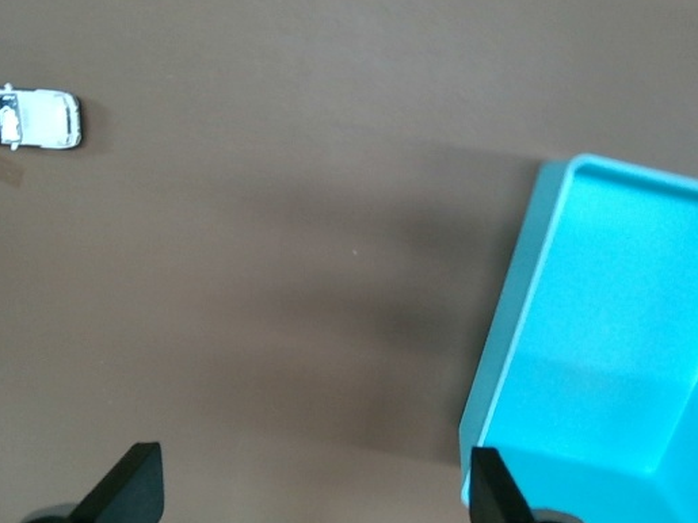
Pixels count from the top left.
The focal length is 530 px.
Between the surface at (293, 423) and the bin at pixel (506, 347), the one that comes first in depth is the bin at pixel (506, 347).
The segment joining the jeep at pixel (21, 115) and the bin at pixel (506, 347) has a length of 48 cm.
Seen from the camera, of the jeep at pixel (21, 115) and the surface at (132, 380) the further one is the surface at (132, 380).
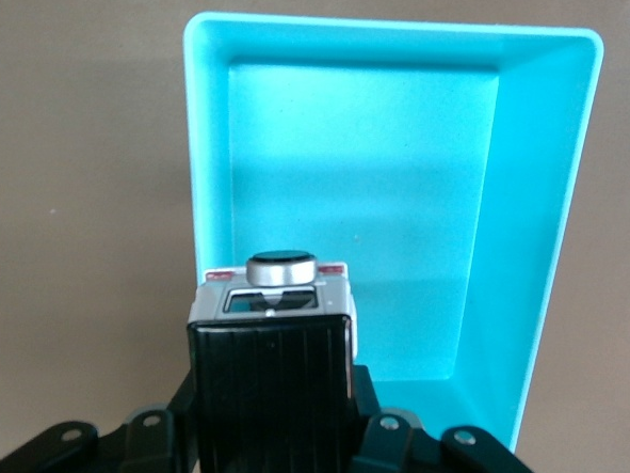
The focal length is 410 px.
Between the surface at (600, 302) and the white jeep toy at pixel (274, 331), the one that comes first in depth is the white jeep toy at pixel (274, 331).
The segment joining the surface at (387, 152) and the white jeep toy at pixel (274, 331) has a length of 26 cm.
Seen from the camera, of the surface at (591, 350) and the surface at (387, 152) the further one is the surface at (591, 350).
